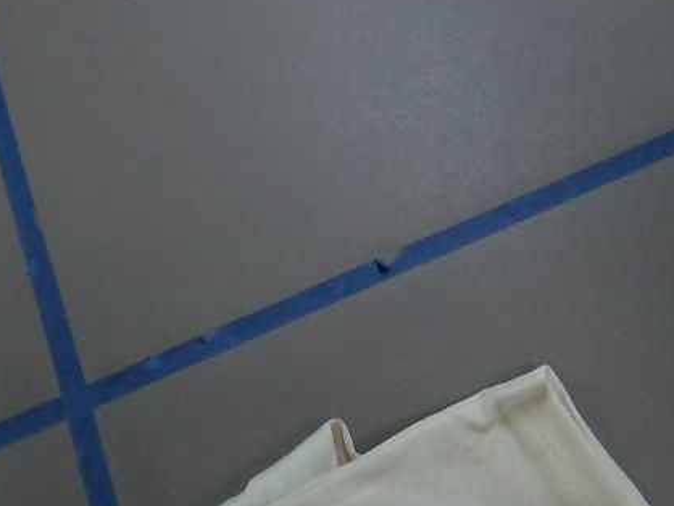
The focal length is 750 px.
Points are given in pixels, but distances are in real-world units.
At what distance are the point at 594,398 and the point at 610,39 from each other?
16.2 centimetres

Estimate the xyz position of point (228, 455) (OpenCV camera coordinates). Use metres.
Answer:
(-0.039, 0.074, 0.272)

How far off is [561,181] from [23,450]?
0.23 meters

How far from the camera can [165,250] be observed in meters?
0.31

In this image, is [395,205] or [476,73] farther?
[476,73]

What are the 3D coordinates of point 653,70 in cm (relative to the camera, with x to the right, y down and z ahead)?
(13.6, -7.9, 31.5)

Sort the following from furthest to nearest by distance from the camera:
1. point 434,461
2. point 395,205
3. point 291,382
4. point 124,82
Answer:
point 124,82 → point 395,205 → point 291,382 → point 434,461

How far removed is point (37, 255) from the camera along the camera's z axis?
31.7 centimetres

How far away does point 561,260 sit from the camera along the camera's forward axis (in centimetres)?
28.6

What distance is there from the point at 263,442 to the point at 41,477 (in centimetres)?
8.3

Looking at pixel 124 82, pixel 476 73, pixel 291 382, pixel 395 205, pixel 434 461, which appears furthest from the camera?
pixel 124 82

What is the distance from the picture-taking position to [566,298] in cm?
28.0

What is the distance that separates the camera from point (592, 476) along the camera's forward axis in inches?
9.91

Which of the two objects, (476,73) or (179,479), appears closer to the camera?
(179,479)

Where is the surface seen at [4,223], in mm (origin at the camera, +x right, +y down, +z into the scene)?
(-142, -13, 326)

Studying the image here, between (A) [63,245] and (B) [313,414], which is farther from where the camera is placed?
(A) [63,245]

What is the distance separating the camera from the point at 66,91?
35.1cm

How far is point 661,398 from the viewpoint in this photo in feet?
0.85

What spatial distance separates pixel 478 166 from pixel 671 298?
0.09 metres

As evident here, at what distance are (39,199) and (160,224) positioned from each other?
0.188 feet

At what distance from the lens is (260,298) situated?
0.972ft

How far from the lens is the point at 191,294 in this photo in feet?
0.99

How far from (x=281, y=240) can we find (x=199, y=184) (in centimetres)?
4.6
